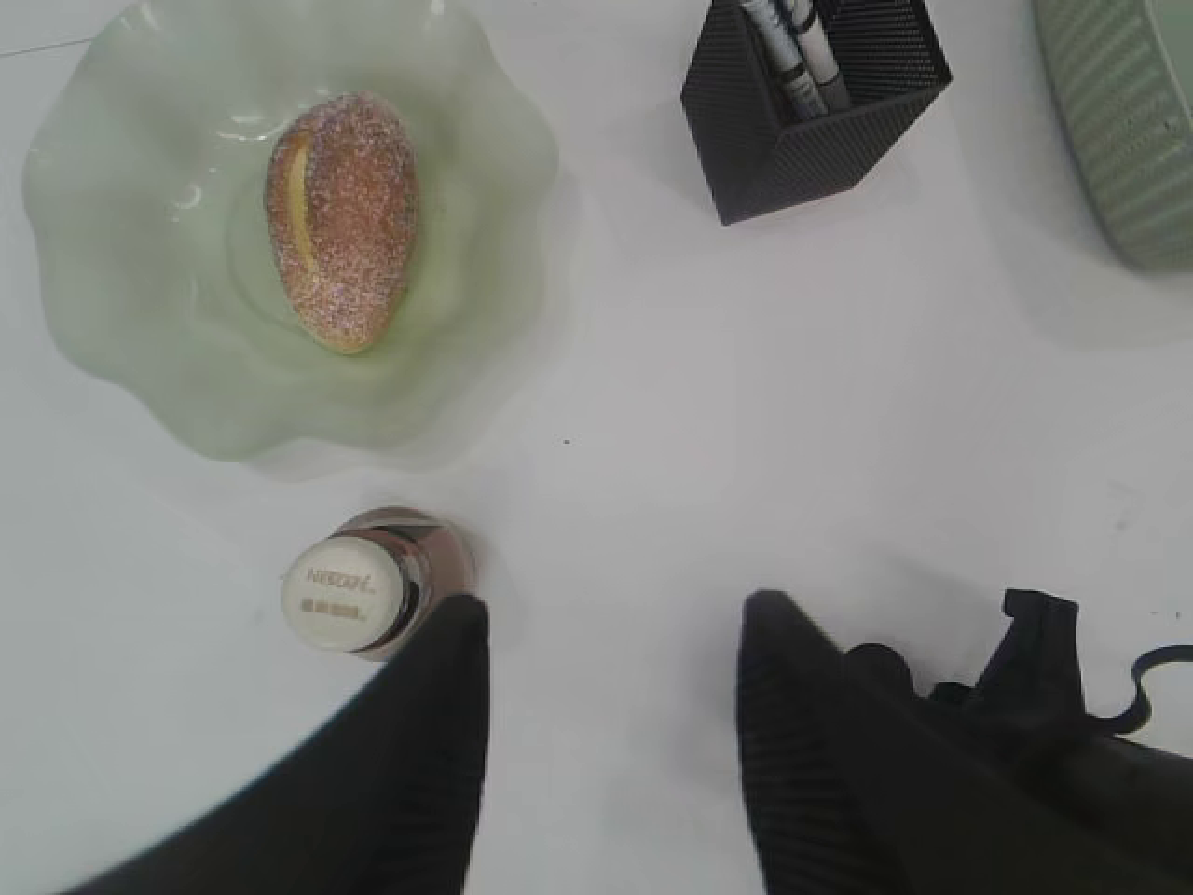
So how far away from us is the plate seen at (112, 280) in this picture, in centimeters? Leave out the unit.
39.3
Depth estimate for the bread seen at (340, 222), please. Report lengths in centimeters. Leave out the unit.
37.6
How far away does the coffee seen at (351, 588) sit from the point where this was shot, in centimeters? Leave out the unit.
25.8
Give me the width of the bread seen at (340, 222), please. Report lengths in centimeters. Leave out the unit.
6.1
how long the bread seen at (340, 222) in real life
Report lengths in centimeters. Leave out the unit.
11.2
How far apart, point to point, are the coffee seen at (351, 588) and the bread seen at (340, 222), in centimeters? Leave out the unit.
17.7
